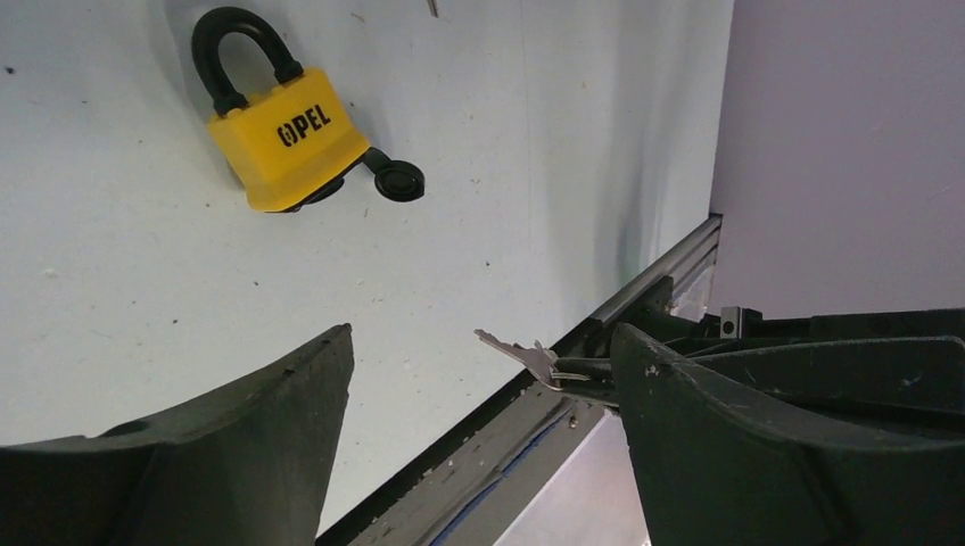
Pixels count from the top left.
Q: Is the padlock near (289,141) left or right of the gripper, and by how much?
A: Left by 2.6in
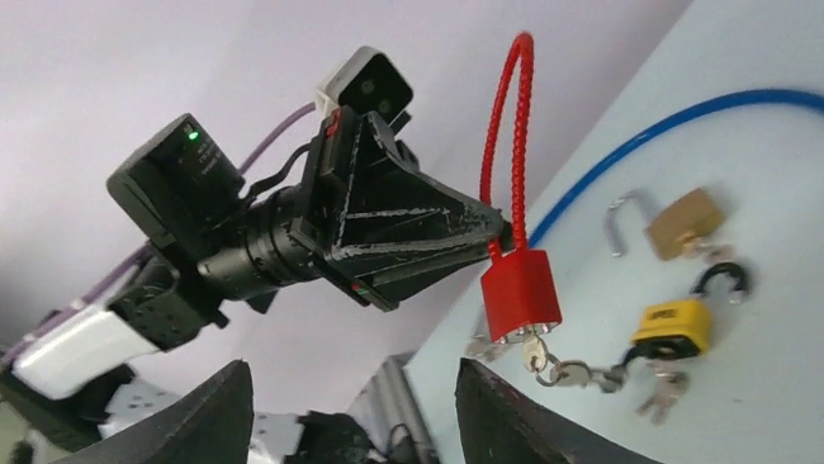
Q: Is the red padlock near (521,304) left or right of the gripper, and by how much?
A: Right by 2.5in
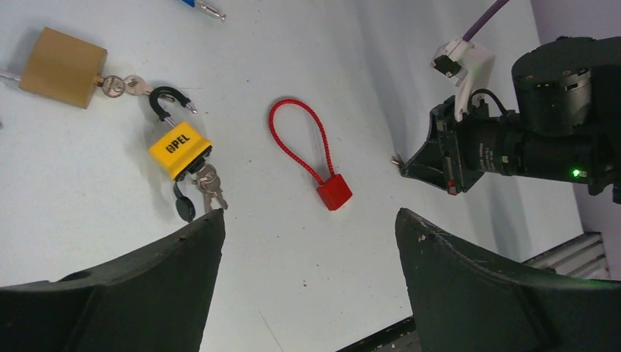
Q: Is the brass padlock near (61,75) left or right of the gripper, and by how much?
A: Left by 8.1in
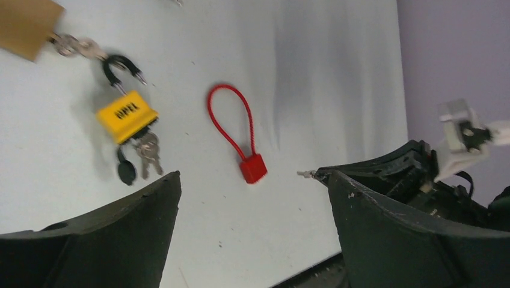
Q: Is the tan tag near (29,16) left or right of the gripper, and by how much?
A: Left by 7.3in
